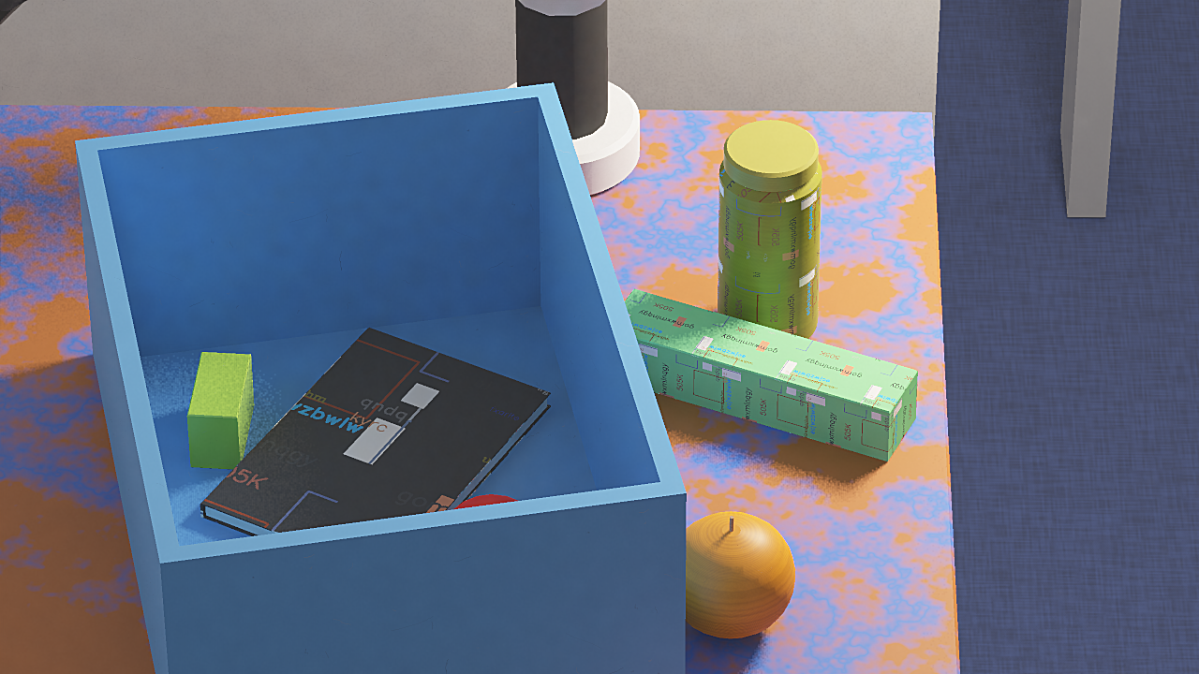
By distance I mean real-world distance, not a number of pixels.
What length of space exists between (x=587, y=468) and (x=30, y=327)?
1.264ft

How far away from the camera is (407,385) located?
10.808 feet

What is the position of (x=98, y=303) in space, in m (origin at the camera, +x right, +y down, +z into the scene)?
(-0.305, -0.020, 3.204)

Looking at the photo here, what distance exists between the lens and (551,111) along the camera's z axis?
3.256m

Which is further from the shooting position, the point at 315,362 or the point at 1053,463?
the point at 1053,463

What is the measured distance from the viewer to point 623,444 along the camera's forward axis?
310.2 centimetres

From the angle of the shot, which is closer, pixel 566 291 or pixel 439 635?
pixel 439 635

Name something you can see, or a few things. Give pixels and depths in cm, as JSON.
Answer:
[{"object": "box", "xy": [220, 410], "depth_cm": 322.7}, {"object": "jar", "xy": [770, 227], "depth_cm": 326.9}]

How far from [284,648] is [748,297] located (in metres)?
0.467

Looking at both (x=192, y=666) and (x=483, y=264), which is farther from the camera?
(x=483, y=264)

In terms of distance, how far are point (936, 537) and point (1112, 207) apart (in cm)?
177.6

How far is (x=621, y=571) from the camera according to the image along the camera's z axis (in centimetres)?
300.2

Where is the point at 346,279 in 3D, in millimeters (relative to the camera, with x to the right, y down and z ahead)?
(-161, -36, 3329)

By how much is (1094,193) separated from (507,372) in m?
1.672

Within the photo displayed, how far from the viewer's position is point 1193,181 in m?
4.970

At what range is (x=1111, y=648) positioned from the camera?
446.3cm

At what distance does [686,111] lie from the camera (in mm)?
3540

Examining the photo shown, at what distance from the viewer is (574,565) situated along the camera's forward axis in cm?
299.3
